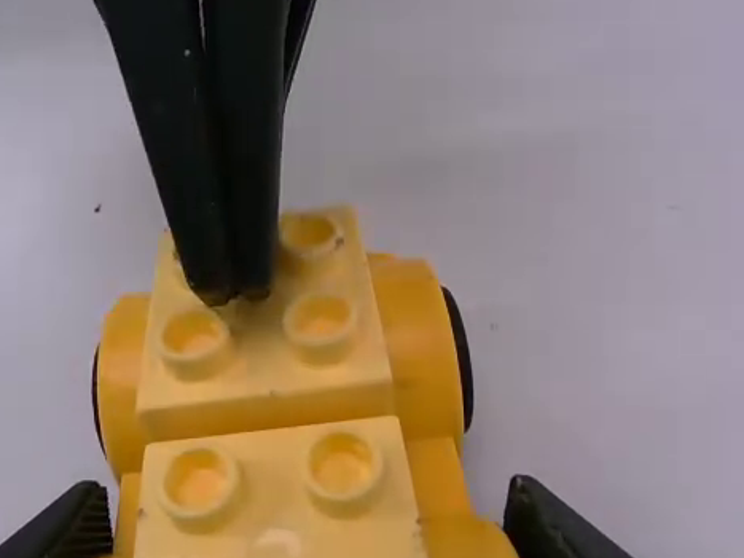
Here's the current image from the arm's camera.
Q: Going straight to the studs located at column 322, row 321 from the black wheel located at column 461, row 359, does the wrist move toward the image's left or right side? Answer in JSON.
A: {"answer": "left"}
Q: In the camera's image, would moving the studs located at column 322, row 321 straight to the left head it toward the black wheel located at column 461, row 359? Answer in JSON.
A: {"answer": "no"}
